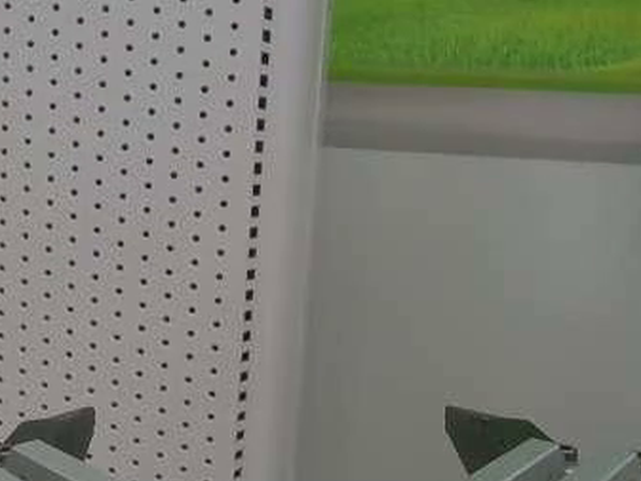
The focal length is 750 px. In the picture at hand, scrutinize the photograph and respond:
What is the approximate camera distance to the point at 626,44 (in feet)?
3.127

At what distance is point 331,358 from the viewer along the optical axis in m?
1.039

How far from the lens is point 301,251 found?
0.538 meters

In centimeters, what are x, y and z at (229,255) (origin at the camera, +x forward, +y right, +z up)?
(50.3, -6.2, -1.0)

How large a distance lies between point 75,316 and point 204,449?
0.431 feet

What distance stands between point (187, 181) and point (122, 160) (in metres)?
0.047

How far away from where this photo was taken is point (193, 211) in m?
0.499

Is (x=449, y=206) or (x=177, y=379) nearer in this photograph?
(x=177, y=379)

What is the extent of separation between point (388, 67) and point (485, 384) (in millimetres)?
435

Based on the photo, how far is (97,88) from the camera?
1.612ft

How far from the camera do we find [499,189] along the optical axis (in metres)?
0.988

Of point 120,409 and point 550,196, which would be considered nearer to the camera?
point 120,409

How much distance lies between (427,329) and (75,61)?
2.157ft

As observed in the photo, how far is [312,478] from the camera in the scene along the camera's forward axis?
1.043 metres

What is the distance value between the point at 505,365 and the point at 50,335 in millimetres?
667

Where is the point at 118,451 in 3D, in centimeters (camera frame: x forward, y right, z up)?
(52.9, -14.6, -15.3)

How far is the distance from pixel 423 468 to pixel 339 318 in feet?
0.776

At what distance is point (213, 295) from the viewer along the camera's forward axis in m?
0.507

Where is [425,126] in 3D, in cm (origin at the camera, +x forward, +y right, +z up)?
(98.5, 13.1, 14.5)

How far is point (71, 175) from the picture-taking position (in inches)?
19.75
